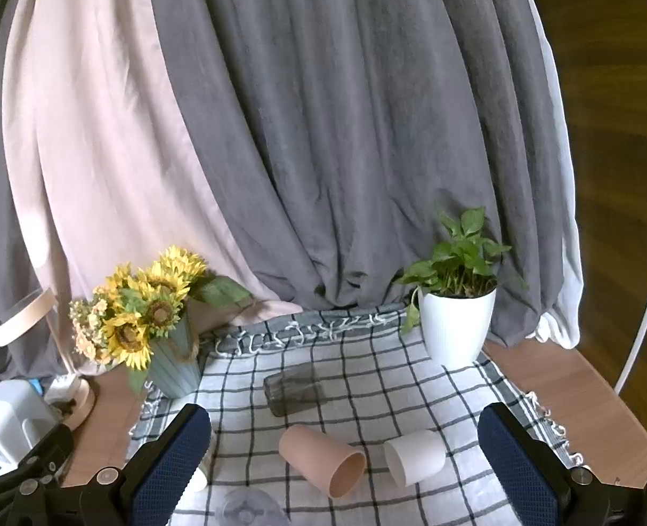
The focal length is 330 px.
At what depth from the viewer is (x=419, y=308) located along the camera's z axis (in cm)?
56.3

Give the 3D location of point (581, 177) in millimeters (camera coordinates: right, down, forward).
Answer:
(458, -177, 445)

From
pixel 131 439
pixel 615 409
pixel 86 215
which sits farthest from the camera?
pixel 86 215

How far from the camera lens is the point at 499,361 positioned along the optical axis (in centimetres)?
54.5

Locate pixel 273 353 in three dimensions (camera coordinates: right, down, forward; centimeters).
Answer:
(-10.9, 19.3, 68.2)

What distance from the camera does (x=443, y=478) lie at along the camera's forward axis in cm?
34.9

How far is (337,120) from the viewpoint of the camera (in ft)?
1.80

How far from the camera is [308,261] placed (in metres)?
0.67

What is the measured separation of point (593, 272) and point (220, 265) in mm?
741

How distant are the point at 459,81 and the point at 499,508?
2.111 ft

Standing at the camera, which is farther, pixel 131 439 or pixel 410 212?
pixel 410 212

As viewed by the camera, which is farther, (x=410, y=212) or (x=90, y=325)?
(x=410, y=212)

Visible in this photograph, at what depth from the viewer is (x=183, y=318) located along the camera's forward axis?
0.56 metres

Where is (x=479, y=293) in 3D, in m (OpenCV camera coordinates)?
(0.263, 0.046, 0.508)

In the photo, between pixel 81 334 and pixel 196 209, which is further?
pixel 196 209

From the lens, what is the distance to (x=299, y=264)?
0.66m

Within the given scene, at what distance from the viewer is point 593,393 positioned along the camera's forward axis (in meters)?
0.41

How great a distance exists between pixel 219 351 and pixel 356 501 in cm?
46.1

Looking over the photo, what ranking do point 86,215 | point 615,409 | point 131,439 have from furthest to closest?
point 86,215 → point 131,439 → point 615,409

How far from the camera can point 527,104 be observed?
1.393 feet

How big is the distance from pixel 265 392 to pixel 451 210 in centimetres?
48.3

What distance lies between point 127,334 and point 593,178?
0.82m

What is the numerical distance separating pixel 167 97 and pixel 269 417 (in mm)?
658
